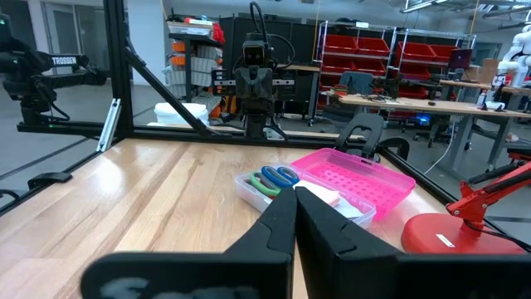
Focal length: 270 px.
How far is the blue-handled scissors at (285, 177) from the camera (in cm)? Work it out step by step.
Actual size ≈ 6.4 cm
Opposite edges: (264, 176), (299, 178)
Size in the image = sqrt((299 - 264)^2 + (178 - 176)^2) = 35 px
Depth = focal length * actual size / size in the image = 270 * 6.4 / 35 = 49.4 cm
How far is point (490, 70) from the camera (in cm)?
303.0
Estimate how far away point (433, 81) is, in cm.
375.9
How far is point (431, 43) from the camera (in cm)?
446.5
